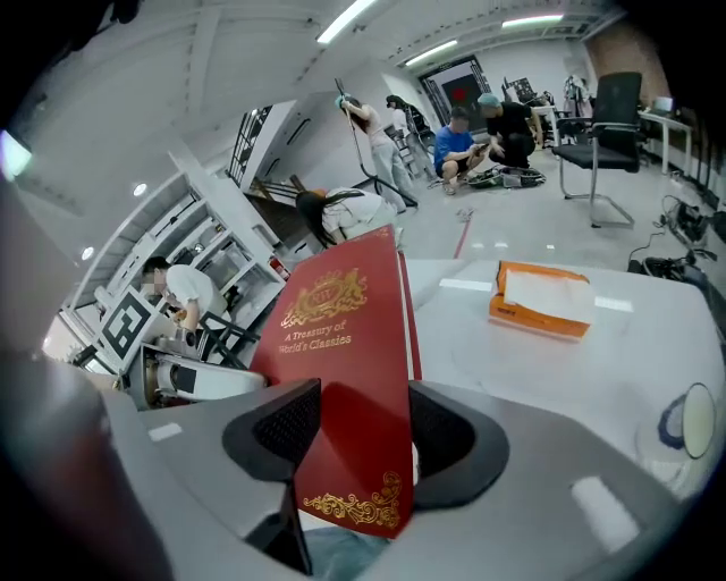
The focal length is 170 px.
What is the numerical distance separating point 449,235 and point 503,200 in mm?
686

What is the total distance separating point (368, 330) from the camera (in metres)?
0.123

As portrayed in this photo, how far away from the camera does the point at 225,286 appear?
145.8 cm

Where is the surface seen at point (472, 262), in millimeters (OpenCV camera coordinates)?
(257, -78, 363)

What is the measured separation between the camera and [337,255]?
0.187m

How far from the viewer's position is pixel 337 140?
10.922 feet

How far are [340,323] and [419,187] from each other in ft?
10.136

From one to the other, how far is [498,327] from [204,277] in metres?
1.688

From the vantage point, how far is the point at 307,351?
0.133m

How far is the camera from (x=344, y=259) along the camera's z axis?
177 mm

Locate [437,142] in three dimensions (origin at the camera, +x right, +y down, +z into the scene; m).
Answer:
(0.795, -1.656, 1.405)

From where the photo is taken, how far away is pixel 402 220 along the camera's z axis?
1.843 m

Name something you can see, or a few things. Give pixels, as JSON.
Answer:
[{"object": "small round cup", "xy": [681, 420]}, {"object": "orange tissue box", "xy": [542, 301]}]

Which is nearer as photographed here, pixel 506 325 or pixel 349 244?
pixel 349 244

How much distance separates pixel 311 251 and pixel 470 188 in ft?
7.166

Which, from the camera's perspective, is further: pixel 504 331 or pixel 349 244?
pixel 504 331

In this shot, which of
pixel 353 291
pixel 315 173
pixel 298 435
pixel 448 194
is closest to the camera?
pixel 298 435

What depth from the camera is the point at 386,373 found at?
0.105 metres
